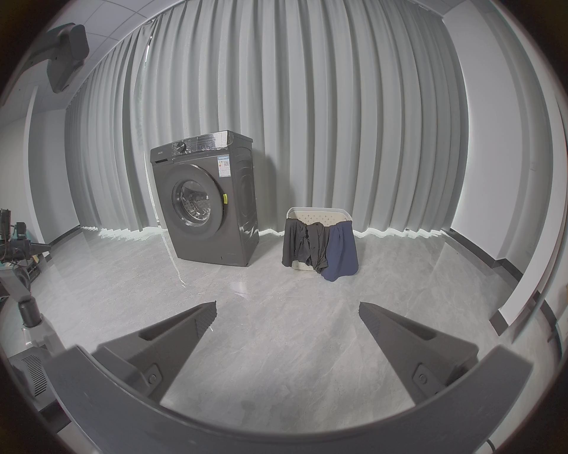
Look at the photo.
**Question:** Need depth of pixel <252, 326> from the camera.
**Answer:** 621 mm

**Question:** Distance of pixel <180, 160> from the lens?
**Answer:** 737 mm

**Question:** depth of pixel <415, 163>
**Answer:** 1063 mm

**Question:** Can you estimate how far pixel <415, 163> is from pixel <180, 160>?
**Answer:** 1799 mm

